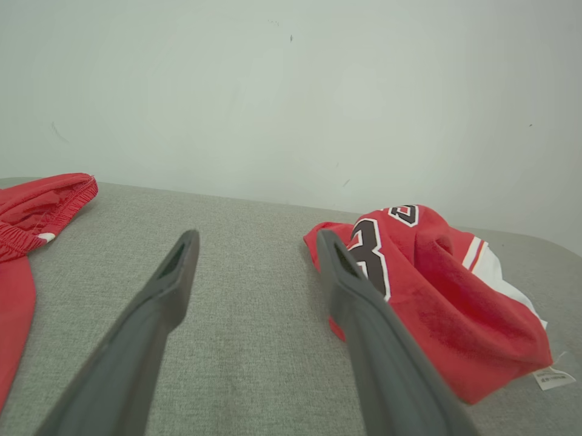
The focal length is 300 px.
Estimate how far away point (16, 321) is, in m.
0.182
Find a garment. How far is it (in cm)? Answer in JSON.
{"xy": [473, 323], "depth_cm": 19.5}
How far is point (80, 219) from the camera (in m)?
0.313
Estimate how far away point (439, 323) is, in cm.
19.1
